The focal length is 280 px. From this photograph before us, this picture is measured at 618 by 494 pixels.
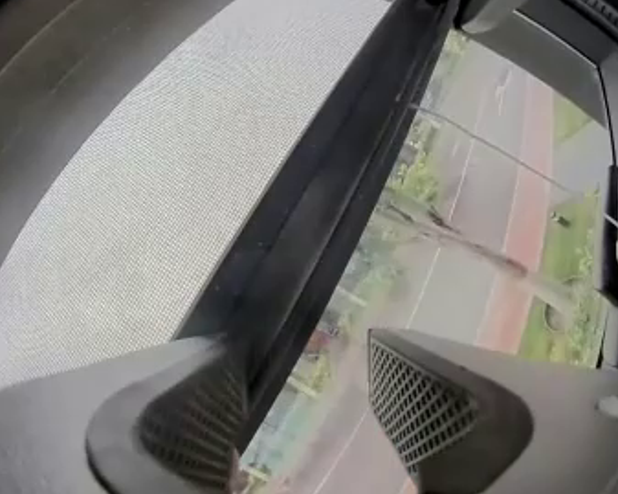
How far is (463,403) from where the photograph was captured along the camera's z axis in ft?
0.24

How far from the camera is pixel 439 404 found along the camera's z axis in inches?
3.23

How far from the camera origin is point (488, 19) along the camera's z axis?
11.1 centimetres

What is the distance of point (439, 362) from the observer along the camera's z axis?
0.09m

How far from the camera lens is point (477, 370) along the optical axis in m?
0.08

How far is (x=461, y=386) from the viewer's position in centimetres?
7.3

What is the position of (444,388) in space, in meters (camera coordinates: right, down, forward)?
(0.041, 0.045, 0.079)

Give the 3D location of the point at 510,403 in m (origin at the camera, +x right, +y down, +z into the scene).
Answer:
(0.052, 0.043, 0.061)

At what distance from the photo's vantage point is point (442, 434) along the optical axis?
0.08 meters

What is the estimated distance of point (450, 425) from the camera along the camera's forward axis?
0.253ft

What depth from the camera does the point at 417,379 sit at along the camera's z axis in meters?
0.09
